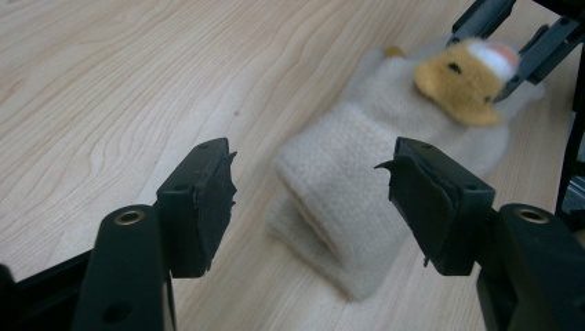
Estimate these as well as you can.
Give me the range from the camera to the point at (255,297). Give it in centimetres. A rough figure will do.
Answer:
16 cm.
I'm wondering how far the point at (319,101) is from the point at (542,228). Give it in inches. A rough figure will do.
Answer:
7 in.
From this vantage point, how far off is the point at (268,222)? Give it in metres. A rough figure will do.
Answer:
0.18 m.
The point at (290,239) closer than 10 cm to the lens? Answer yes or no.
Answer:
No.
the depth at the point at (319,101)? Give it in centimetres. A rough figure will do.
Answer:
23 cm.
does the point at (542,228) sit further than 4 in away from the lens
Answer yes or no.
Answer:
No.
